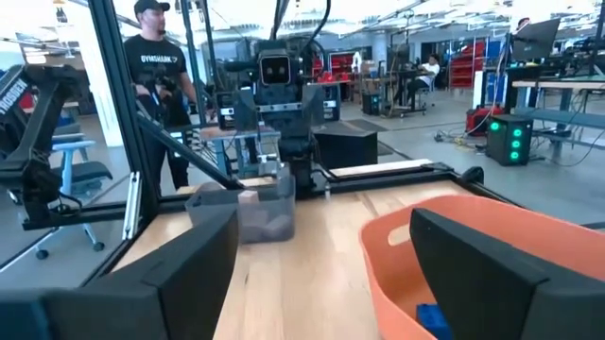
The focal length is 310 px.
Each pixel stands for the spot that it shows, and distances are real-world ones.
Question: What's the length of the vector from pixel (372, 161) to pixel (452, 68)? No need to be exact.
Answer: 3.6 m

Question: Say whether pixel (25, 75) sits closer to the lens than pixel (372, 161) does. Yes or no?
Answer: yes

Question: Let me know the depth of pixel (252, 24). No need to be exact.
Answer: 4.5 m

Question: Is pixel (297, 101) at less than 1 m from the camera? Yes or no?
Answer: yes

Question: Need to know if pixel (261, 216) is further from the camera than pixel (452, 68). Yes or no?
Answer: no

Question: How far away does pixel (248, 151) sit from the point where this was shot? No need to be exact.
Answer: 3.1 m

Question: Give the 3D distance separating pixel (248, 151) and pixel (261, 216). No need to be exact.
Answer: 2.6 m

